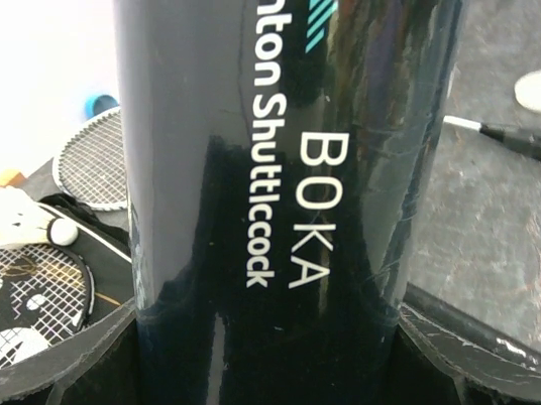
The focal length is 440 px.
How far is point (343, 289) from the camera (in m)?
0.086
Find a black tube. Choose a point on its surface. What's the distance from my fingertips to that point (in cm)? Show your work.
Where the fingertips would meet: pixel (264, 297), depth ≈ 14.9 cm
Black tube: pixel (261, 80), depth ≈ 6.9 cm
Forward = object depth - fingertip depth = 6.9 - 14.9 = -8.0 cm
Right of the fingertips ≈ 0.1 cm
Down from the fingertips ≈ -4.5 cm
Straight-line distance = √(forward² + right² + down²) = √((-8.0)² + 0.1² + (-4.5)²) = 9.2 cm
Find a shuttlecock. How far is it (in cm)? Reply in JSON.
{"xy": [21, 226], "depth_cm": 43.5}
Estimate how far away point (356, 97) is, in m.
0.071
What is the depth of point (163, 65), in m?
0.073
